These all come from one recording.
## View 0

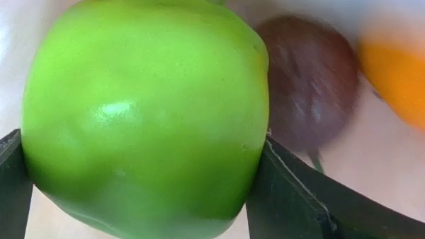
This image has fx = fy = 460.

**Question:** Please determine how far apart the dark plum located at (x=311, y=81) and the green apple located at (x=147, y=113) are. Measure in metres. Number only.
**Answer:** 0.112

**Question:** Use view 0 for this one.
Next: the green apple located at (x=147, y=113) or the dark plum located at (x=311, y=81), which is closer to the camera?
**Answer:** green apple

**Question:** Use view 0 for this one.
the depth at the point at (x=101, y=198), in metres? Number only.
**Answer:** 0.109

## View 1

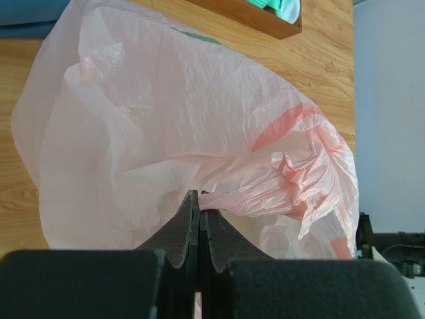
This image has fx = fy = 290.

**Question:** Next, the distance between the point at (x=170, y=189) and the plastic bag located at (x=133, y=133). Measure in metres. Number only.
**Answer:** 0.037

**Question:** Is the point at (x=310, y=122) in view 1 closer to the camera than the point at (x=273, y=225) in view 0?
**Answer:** No.

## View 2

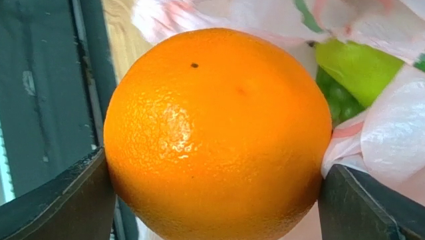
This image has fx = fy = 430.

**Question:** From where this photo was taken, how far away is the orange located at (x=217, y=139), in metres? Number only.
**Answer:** 0.114

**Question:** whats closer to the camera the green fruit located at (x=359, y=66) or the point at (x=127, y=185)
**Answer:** point at (x=127, y=185)

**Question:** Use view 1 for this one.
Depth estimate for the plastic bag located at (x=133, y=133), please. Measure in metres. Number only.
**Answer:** 0.149

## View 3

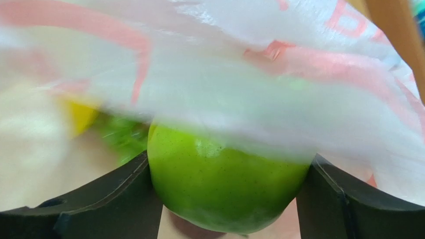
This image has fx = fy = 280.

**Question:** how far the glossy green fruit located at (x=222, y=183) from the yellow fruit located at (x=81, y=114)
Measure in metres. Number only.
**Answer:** 0.194

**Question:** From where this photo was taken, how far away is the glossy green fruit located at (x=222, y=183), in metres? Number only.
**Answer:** 0.098

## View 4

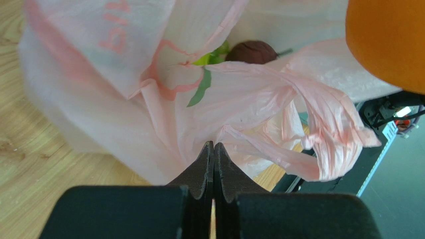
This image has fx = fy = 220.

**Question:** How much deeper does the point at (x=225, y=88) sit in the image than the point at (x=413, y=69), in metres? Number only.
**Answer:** 0.084

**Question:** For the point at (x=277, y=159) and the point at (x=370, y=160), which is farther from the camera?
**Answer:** point at (x=370, y=160)

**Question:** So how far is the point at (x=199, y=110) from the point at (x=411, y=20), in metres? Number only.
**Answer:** 0.119

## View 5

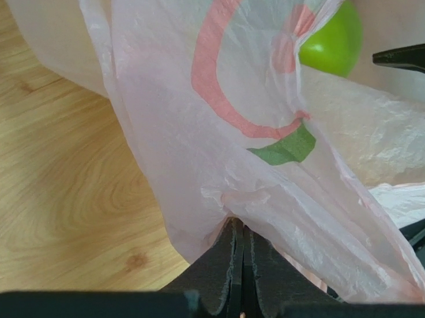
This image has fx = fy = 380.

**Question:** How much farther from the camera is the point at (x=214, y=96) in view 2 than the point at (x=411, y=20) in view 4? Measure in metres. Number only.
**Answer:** 0.046

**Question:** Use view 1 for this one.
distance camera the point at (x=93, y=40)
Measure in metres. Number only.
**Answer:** 0.148

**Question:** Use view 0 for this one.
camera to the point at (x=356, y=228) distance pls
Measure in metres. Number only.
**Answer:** 0.076

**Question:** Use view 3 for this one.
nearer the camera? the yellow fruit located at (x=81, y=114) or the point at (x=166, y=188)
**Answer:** point at (x=166, y=188)

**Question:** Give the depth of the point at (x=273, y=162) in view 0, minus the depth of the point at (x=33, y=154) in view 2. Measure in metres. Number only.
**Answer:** -0.360

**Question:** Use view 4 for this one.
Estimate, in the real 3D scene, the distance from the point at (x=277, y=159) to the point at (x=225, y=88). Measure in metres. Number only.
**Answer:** 0.062

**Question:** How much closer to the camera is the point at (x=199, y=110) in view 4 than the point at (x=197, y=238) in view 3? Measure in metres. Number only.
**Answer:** 0.142

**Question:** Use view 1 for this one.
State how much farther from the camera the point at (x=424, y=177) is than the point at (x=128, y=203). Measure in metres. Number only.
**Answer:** 0.642

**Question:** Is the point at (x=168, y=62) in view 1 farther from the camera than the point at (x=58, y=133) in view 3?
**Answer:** No.

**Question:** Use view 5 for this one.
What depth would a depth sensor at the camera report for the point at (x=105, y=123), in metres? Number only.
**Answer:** 0.272

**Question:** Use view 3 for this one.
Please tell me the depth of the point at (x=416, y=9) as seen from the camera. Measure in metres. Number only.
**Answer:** 0.249

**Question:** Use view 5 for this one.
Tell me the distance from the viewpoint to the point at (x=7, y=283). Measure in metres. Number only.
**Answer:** 0.253

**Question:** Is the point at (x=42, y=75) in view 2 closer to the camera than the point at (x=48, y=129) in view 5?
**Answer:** No.

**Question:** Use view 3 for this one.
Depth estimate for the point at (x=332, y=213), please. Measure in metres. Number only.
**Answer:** 0.082

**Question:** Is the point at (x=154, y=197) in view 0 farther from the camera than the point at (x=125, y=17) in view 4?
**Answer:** No.

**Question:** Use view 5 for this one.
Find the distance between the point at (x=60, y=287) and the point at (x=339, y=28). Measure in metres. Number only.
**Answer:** 0.260

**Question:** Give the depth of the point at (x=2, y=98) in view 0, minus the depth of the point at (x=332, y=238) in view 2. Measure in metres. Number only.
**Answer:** 0.132

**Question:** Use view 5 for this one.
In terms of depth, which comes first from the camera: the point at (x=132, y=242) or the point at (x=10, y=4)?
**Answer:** point at (x=10, y=4)

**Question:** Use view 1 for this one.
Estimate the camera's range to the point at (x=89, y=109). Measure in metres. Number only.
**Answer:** 0.144

